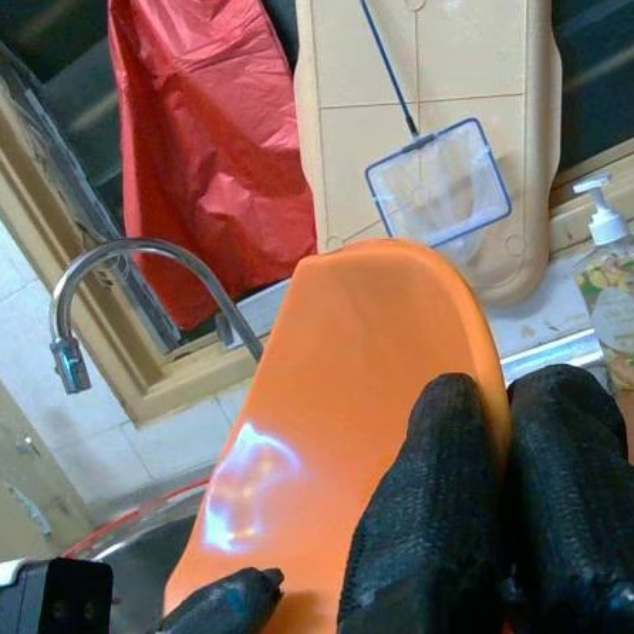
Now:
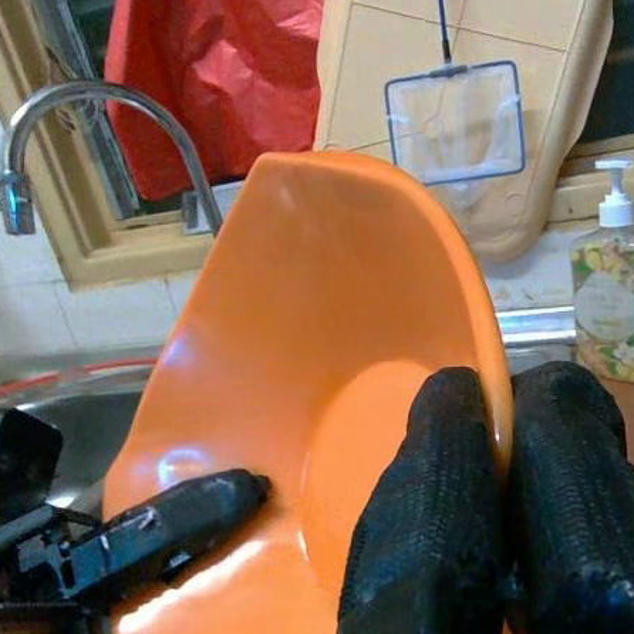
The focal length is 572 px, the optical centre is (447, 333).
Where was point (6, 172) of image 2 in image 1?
[57, 340]
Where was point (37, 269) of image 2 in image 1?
[104, 417]
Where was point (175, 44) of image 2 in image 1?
[179, 188]
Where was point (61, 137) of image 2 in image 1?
[103, 294]
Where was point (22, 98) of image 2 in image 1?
[63, 271]
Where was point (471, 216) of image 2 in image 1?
[476, 267]
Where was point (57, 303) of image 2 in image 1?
[128, 443]
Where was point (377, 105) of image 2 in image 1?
[363, 191]
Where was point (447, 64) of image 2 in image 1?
[415, 137]
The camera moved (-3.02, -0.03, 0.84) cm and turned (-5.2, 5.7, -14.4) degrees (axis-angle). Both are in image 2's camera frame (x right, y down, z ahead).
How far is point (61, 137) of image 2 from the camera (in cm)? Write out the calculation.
Match in image 1: (103, 294)
Lens distortion: small
With the camera's turn undone = (103, 294) rotated by (5.2, -5.7, 14.4) degrees = (43, 138)
Disparity in x = 43 − 61 = -18 px
Pixels from centre = 43 − 447 = -404 px
Depth = (focal length × move right − pixels from centre × move ahead) ÷ disparity = (572 × (-3.02) − (-404) × 0.84) ÷ (-18) = (-1727.44 − (-339.36)) ÷ (-18) = -1388.08 ÷ (-18) = 77.1 cm
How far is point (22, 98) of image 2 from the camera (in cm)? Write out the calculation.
Match in image 1: (63, 271)
Lens distortion: small
With the camera's turn undone = (63, 271) rotated by (5.2, -5.7, 14.4) degrees = (3, 100)
Disparity in x = 3 − 22 = -19 px
Pixels from centre = 3 − 447 = -444 px
Depth = (focal length × move right − pixels from centre × move ahead) ÷ disparity = (572 × (-3.02) − (-444) × 0.84) ÷ (-19) = (-1727.44 − (-372.96)) ÷ (-19) = -1354.48 ÷ (-19) = 71.3 cm
